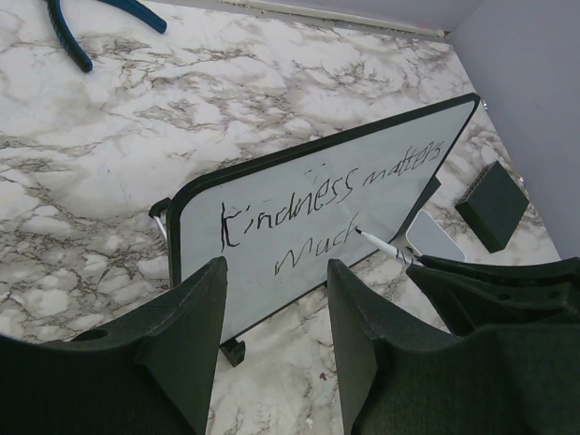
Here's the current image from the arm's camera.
What's the depth of the surface at column 385, row 15 in this frame? Give it in inches. Leave out the unit.
28.0
Which object has the greater depth, the surface at column 325, row 200 or the surface at column 8, row 57?
surface at column 8, row 57
Compare the depth of the surface at column 60, row 74 and the surface at column 545, row 102; which is closer to the camera?
surface at column 60, row 74
Who's closer to the camera, the surface at column 187, row 139 or the surface at column 64, row 351?
surface at column 64, row 351
What's the length of the vector from the surface at column 64, row 351 to the surface at column 385, row 15? Give it in inches. Leave out the unit.
32.0
